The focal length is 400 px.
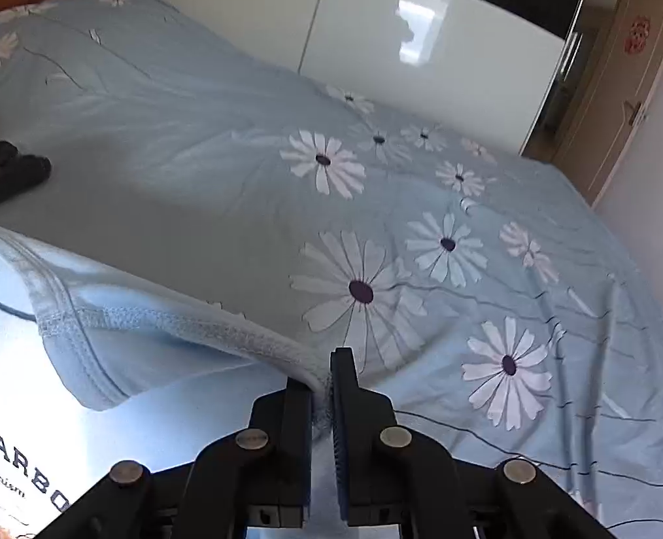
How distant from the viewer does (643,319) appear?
2.055 ft

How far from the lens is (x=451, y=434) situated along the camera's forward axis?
36.5cm

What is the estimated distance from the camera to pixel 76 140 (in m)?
0.624

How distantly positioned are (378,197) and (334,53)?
3.500 ft

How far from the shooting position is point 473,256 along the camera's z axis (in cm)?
66.6

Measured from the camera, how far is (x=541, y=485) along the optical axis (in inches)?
2.28

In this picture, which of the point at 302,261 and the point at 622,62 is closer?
the point at 302,261

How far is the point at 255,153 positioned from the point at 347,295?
38.9 centimetres

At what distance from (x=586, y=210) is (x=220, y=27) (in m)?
1.586

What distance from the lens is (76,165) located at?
56.2 centimetres

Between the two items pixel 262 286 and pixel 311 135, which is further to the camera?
pixel 311 135

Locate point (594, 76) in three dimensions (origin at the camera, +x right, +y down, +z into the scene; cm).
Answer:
(217.1, -153.9, 247.2)

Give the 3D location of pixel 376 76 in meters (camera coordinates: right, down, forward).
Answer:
(0.192, -0.799, 1.520)

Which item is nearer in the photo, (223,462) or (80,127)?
(223,462)

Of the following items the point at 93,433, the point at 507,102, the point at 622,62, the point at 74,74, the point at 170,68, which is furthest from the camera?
the point at 622,62

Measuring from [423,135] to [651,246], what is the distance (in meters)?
1.739

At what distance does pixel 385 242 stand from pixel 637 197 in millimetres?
2342

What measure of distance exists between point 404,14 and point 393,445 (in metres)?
1.679

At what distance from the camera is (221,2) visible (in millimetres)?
1392

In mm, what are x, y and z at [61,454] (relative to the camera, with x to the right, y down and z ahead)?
(-90, 64, 102)

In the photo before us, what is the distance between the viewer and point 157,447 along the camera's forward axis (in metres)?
0.114

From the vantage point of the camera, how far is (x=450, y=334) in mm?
489

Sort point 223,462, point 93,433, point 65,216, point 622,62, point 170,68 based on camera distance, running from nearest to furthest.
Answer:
point 223,462, point 93,433, point 65,216, point 170,68, point 622,62
